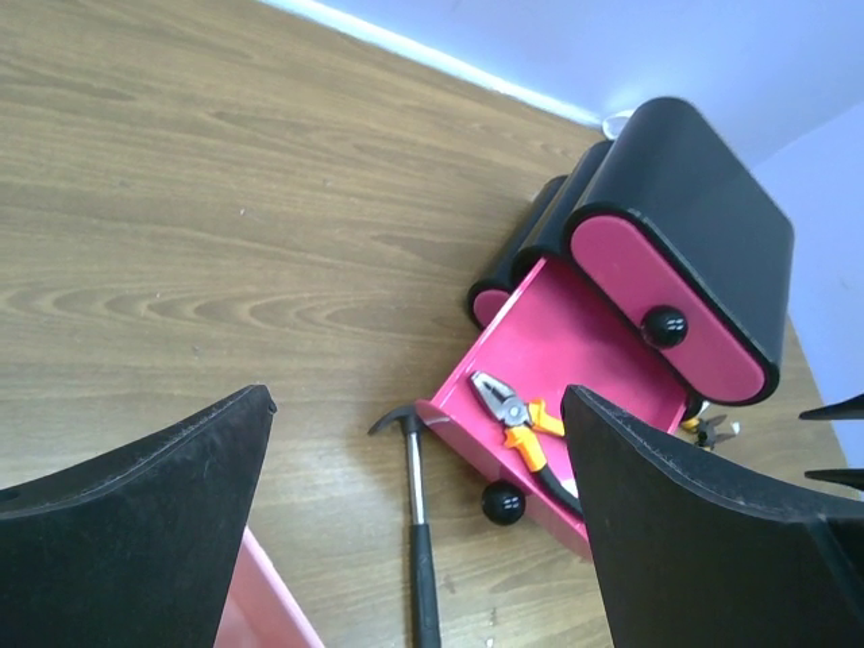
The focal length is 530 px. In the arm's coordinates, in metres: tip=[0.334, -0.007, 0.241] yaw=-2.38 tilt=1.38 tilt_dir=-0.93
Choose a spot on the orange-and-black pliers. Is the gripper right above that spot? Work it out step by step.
Orange-and-black pliers: pixel (523, 419)
Spot straight below the gripper: (238, 505)
Gap right in the image: about 0.177 m
Gap up in the image: about 0.065 m
Image right, in the arm's axes = (cos(yaw), sin(yaw)) = (cos(-2.38), sin(-2.38)) = (-0.724, -0.690)
Image up, in the arm's axes = (-sin(yaw), cos(yaw)) = (0.690, -0.724)
Move = gap right * image right + gap up * image up = 0.177 * (-0.724, -0.690) + 0.065 * (0.690, -0.724) = (-0.083, -0.169) m
New position = tip + move = (0.334, -0.007) + (-0.083, -0.169) = (0.251, -0.176) m
Length of the move = sqrt((-0.083)^2 + (-0.169)^2) = 0.188 m
Lined up (within 0.02 m)? 0.188 >= 0.02, so no
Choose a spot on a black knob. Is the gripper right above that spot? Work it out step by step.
Black knob: pixel (502, 502)
Spot straight below the gripper: (238, 505)
Gap right in the image: about 0.158 m
Gap up in the image: about 0.006 m
Image right, in the arm's axes = (cos(yaw), sin(yaw)) = (cos(-2.38), sin(-2.38)) = (-0.724, -0.690)
Image up, in the arm's axes = (-sin(yaw), cos(yaw)) = (0.690, -0.724)
Move = gap right * image right + gap up * image up = 0.158 * (-0.724, -0.690) + 0.006 * (0.690, -0.724) = (-0.110, -0.113) m
New position = tip + move = (0.334, -0.007) + (-0.110, -0.113) = (0.224, -0.120) m
Length of the move = sqrt((-0.110)^2 + (-0.113)^2) = 0.158 m
Lined up (within 0.02 m)? 0.158 >= 0.02, so no
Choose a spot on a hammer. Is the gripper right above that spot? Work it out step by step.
Hammer: pixel (424, 597)
Spot straight below the gripper: (238, 505)
Gap right in the image: about 0.128 m
Gap up in the image: about -0.051 m
Image right, in the arm's axes = (cos(yaw), sin(yaw)) = (cos(-2.38), sin(-2.38)) = (-0.724, -0.690)
Image up, in the arm's axes = (-sin(yaw), cos(yaw)) = (0.690, -0.724)
Move = gap right * image right + gap up * image up = 0.128 * (-0.724, -0.690) + (-0.051) * (0.690, -0.724) = (-0.128, -0.051) m
New position = tip + move = (0.334, -0.007) + (-0.128, -0.051) = (0.206, -0.058) m
Length of the move = sqrt((-0.128)^2 + (-0.051)^2) = 0.138 m
Lined up (within 0.02 m)? 0.138 >= 0.02, so no
